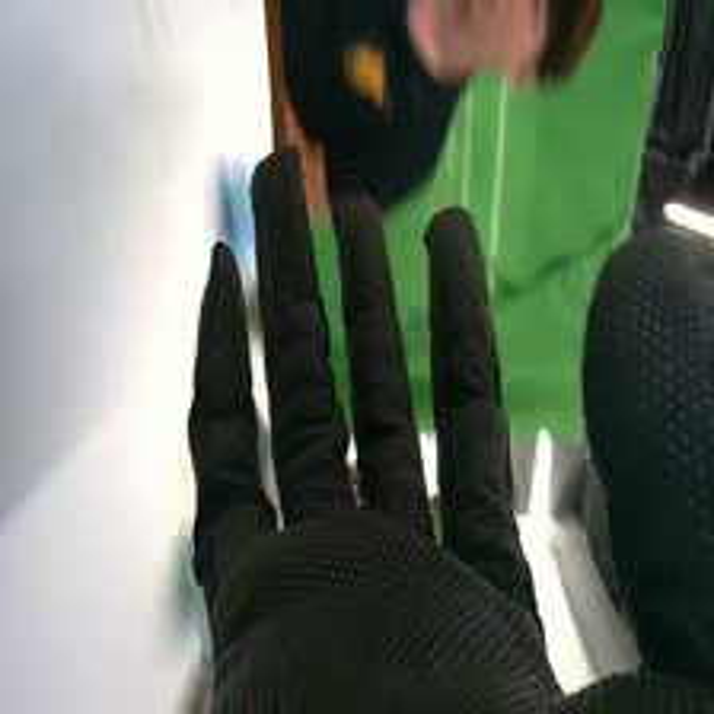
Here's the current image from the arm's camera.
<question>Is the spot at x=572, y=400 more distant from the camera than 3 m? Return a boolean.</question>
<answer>False</answer>
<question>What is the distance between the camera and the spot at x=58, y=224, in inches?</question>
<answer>Somewhere near 5.9 in.</answer>
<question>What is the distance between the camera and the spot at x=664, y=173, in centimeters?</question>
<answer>233.5 cm, roughly.</answer>
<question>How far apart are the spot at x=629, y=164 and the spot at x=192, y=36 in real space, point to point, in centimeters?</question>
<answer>About 152.5 cm.</answer>
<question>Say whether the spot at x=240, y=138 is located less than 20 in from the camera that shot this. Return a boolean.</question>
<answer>True</answer>
